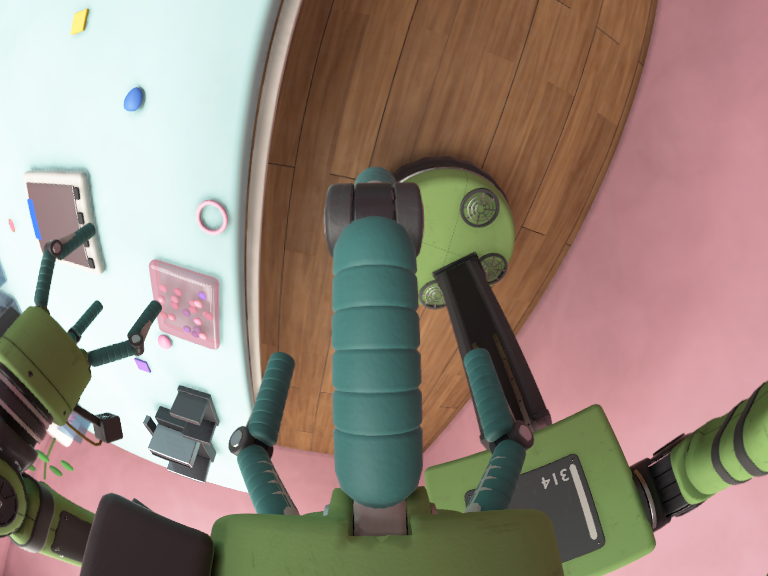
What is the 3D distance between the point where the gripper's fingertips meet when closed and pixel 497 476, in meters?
0.083

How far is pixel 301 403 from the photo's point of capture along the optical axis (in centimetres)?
194.2

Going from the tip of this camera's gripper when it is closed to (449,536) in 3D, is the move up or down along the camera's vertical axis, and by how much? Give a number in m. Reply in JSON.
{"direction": "down", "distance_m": 0.022}

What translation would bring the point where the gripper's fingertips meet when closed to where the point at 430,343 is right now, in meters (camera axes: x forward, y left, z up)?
(1.478, -0.256, -0.291)

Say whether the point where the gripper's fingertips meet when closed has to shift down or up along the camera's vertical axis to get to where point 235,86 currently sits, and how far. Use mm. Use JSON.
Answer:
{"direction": "up", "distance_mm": 272}

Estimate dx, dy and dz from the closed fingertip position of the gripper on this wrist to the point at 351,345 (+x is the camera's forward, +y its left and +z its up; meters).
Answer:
(-0.092, 0.002, 0.004)

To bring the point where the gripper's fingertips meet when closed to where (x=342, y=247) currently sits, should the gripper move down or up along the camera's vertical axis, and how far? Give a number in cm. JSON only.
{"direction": "up", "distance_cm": 1.8}

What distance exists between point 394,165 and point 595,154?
90.0 centimetres

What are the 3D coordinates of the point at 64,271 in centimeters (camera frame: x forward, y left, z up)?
(43.3, 77.7, 4.0)

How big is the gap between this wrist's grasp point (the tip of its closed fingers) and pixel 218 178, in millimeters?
371

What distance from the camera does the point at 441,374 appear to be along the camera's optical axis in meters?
1.774

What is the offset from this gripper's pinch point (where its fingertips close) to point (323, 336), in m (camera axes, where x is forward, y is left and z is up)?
(1.430, 0.319, -0.245)

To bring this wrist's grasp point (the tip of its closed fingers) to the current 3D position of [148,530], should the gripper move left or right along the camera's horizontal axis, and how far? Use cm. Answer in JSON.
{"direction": "left", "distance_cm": 3.5}

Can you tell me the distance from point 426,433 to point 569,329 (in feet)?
5.001

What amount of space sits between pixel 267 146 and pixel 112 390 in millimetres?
1026

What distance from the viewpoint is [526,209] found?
116.8 cm

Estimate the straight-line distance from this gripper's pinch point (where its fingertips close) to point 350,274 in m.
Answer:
0.090

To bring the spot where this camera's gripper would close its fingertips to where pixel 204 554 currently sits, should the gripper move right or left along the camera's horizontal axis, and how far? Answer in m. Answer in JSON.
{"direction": "left", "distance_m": 0.026}

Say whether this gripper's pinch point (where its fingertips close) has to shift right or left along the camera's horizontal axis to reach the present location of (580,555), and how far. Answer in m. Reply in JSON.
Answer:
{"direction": "right", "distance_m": 0.219}

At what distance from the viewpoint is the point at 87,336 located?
1.829 feet
